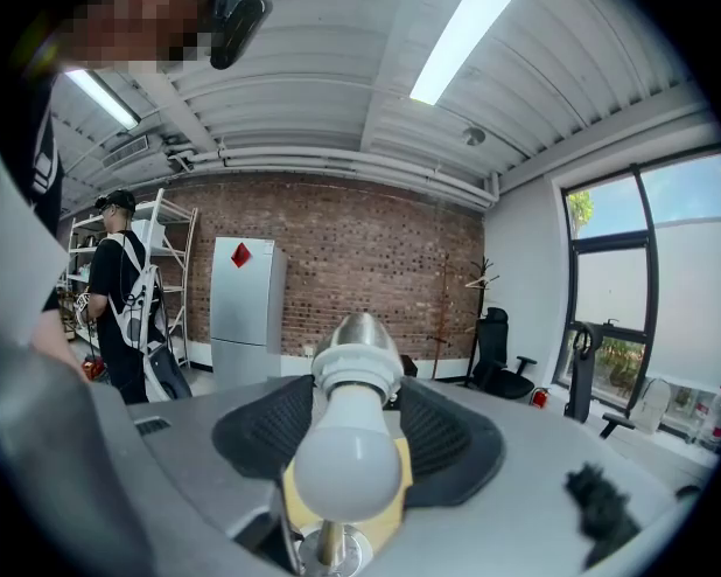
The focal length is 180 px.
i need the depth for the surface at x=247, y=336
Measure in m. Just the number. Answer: 1.26
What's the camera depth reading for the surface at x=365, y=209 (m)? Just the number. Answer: 2.02
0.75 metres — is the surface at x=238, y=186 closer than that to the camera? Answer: No
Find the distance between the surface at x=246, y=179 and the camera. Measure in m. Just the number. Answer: 1.79
